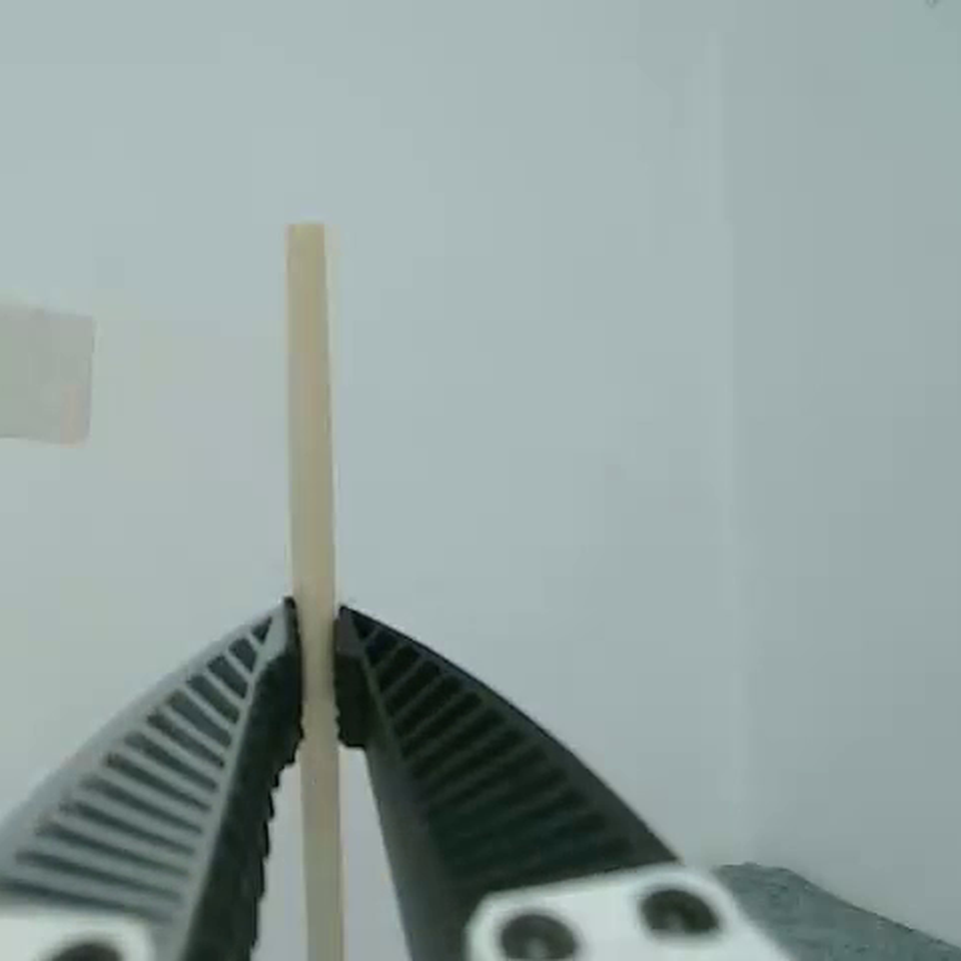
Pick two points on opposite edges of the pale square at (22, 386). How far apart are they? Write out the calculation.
True size ≈ 6.3 cm
Opposite edges: (18, 439), (30, 305)
Size in pixels = √((30 − 18)² + (439 − 305)²) = 135 px
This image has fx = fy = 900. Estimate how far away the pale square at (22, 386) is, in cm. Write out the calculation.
Distance from the camera = focal length × true size / size in pixels = 900 × 6.3 / 135 = 42.0 cm
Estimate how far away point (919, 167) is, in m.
0.578
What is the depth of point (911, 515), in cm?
59.5
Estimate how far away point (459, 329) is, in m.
0.560
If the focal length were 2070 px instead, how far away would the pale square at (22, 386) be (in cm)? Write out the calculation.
Distance from the camera = focal length × true size / size in pixels = 2070 × 6.3 / 135 = 96.6 cm
